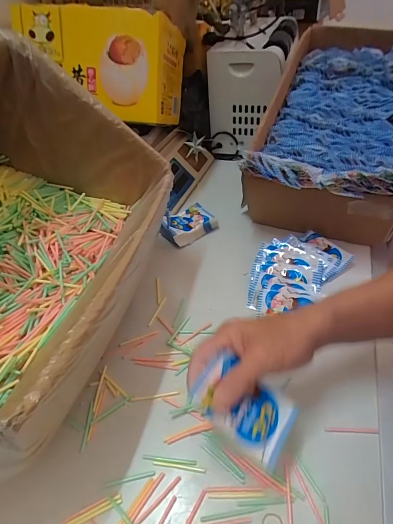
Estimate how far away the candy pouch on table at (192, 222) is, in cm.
67.6
